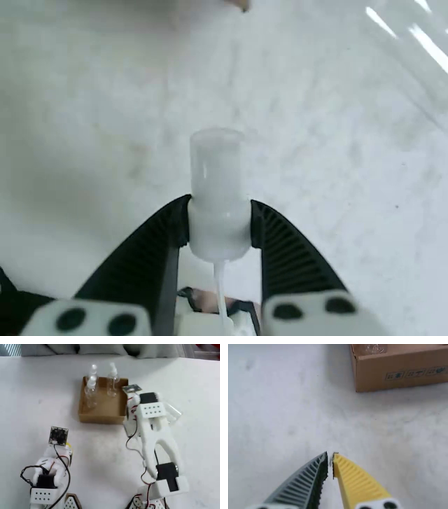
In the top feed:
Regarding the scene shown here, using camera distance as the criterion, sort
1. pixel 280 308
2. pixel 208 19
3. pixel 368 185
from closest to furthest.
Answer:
pixel 280 308, pixel 208 19, pixel 368 185

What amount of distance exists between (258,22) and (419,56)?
0.085m

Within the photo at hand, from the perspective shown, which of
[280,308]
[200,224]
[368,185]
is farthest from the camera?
[368,185]

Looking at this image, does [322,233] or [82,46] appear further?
[322,233]

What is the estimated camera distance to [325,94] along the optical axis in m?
0.175

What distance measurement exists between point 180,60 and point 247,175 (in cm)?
8.1

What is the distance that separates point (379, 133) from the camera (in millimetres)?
184

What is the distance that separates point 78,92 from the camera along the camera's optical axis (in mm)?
181

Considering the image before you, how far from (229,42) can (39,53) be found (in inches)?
4.09

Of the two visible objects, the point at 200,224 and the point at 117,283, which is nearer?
the point at 117,283

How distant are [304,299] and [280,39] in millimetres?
129

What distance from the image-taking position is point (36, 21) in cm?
16.3

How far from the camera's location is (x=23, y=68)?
6.90 inches

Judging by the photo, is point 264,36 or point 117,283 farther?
point 264,36

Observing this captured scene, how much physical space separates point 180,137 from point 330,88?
91mm

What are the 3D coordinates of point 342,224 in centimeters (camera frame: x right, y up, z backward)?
(7.8, -3.9, -21.9)

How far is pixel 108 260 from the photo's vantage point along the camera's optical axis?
9.6 cm

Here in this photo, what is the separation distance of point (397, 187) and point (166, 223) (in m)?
0.156

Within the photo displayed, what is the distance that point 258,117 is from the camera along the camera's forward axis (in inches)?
7.23

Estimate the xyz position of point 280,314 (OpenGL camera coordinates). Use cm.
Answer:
(1.2, -3.5, -7.5)

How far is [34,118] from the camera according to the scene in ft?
0.623

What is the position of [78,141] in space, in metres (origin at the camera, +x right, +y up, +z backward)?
(-0.094, 0.016, -0.196)

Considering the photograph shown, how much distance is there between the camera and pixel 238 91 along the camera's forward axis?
0.176m
